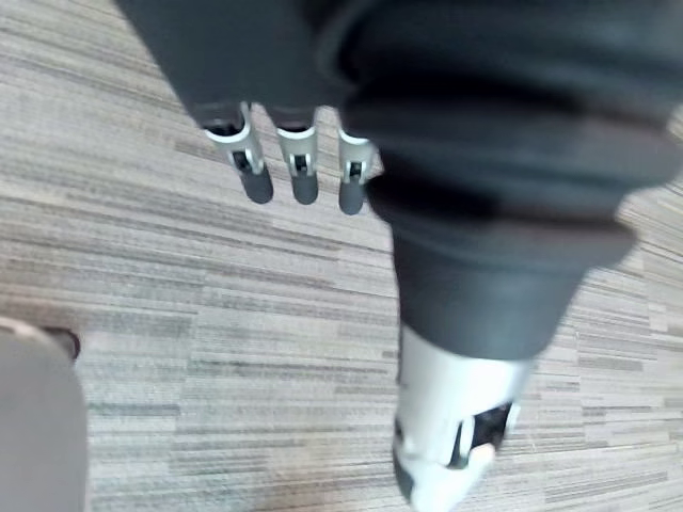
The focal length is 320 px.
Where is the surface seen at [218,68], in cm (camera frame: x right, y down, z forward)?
(-4.8, -7.2, 11.7)

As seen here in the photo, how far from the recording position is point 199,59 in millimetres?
113

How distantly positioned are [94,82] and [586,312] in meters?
1.11

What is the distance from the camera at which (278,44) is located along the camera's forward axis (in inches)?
2.55

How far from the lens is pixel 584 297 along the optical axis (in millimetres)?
829

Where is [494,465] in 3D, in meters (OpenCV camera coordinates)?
(0.291, 0.402, 0.659)

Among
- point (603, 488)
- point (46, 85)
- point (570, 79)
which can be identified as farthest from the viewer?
point (603, 488)

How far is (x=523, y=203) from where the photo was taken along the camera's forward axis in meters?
0.06

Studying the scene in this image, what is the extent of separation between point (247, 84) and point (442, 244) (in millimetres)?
102

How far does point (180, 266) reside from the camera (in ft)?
1.65

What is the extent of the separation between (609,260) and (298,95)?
7.8 cm

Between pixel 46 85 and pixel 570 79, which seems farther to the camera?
pixel 46 85

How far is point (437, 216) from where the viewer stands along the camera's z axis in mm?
68

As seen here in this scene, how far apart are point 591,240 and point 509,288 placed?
0.68 inches

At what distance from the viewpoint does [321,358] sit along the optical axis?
0.56 m

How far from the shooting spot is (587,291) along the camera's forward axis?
2.739 feet

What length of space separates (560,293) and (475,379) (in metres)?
0.07

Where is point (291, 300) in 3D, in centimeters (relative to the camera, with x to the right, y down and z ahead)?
(-10.2, 5.7, 55.7)

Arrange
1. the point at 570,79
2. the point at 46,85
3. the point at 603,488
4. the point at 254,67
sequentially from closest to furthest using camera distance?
1. the point at 570,79
2. the point at 254,67
3. the point at 46,85
4. the point at 603,488

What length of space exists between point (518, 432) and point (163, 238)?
30.85 inches

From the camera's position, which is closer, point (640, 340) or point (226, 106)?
point (226, 106)

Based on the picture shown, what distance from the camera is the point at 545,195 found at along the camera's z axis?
0.06 metres

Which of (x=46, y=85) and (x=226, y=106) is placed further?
(x=46, y=85)
